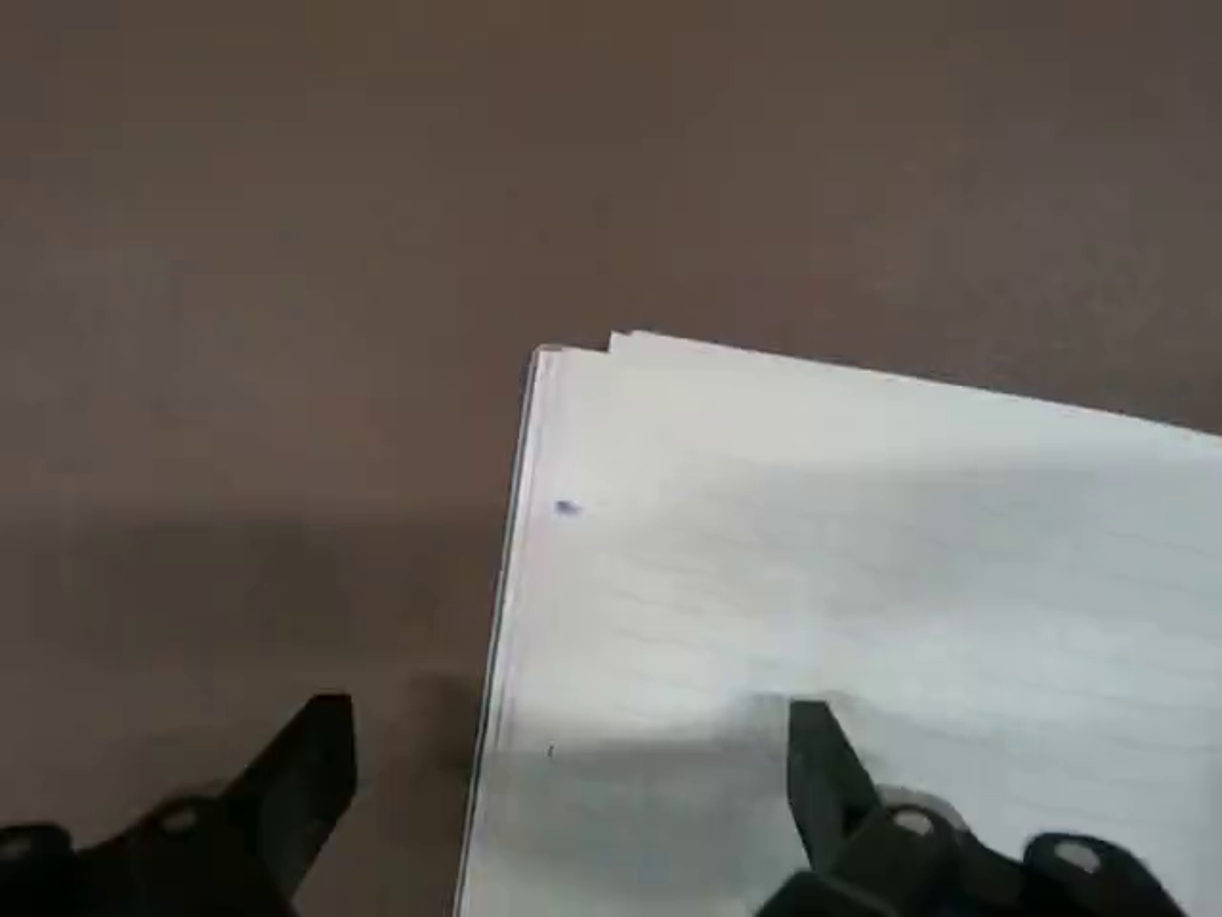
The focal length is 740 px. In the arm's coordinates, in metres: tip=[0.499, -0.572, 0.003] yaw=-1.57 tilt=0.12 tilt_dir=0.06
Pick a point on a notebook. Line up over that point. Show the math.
Notebook: at (982, 572)
Spot straight below the gripper: (576, 702)
Error right in the image ≈ 0.085 m
Error up in the image ≈ 0.029 m
Image right, in the arm's axes = (cos(yaw), sin(yaw)) = (cos(-1.57), sin(-1.57)) = (0.001, -1.000)
Image up, in the arm's axes = (-sin(yaw), cos(yaw)) = (1.000, 0.001)
Move = error right × image right + error up × image up = 0.085 × (0.001, -1.000) + 0.029 × (1.000, 0.001) = (0.029, -0.085) m
New position = tip + move = (0.499, -0.572) + (0.029, -0.085) = (0.528, -0.657) m
Distance to move = √(0.029² + (-0.085)²) = 0.090 m
Lined up before moving (within 0.02 m)? 0.090 ≥ 0.02, so no
